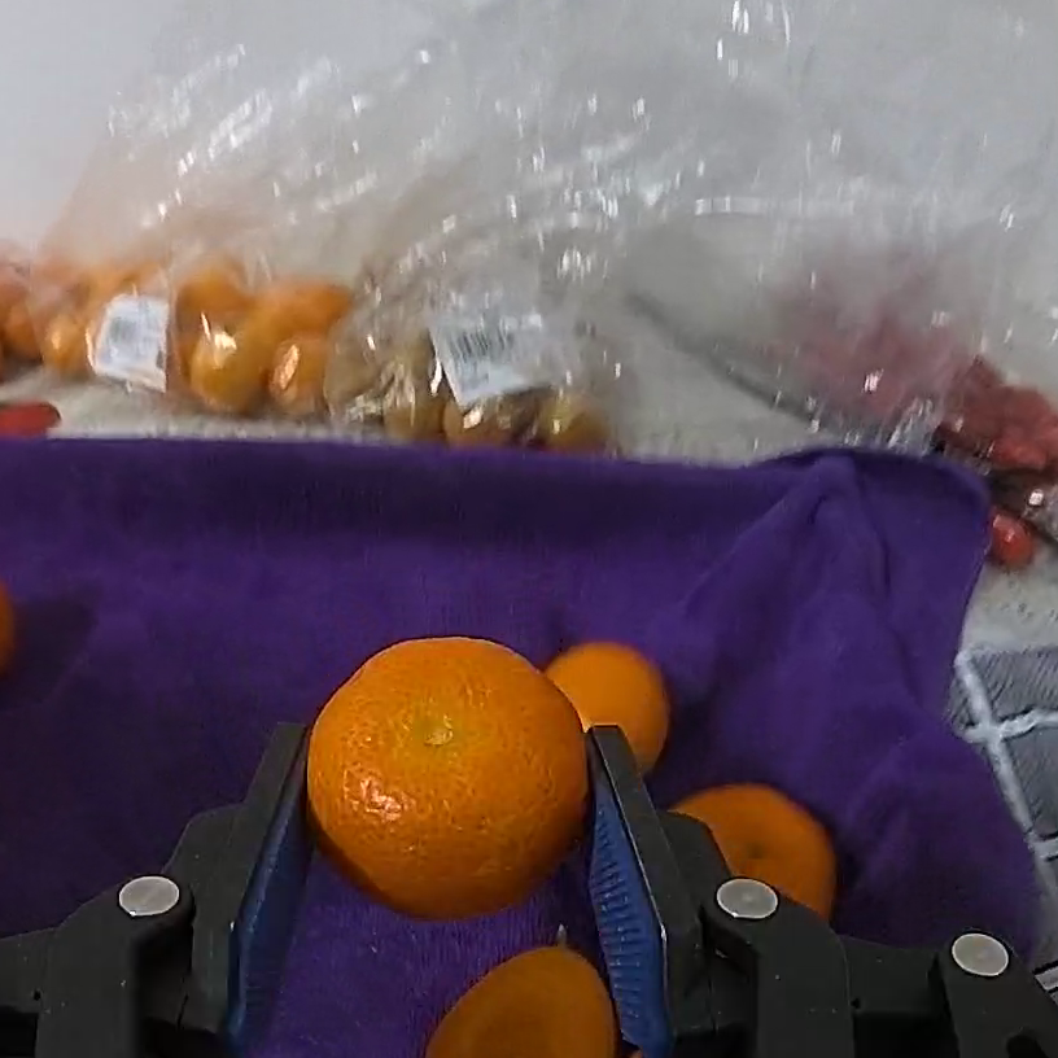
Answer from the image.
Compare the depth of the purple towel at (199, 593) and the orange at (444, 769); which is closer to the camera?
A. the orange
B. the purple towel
A. the orange
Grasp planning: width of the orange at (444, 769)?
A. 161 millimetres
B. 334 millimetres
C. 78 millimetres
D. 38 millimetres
D. 38 millimetres
